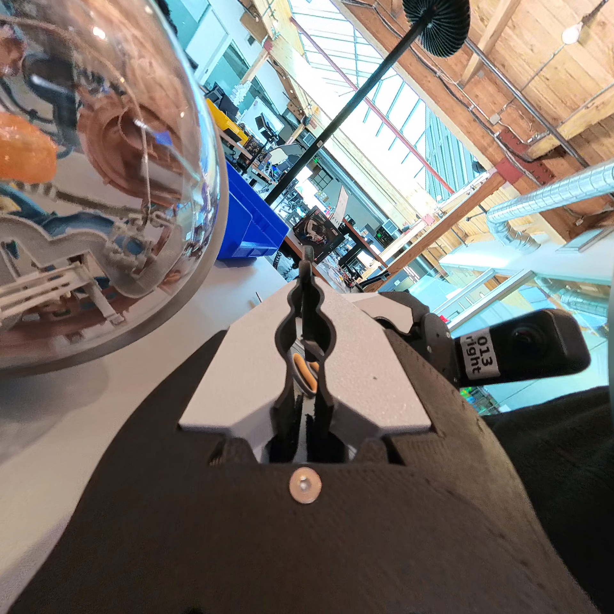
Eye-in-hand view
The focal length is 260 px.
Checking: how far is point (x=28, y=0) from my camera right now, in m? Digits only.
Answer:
0.080
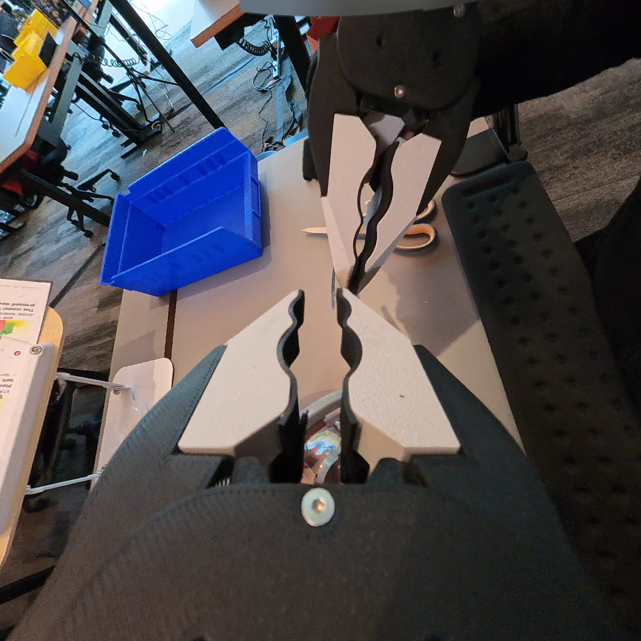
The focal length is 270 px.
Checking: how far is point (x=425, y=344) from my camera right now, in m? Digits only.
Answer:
0.323
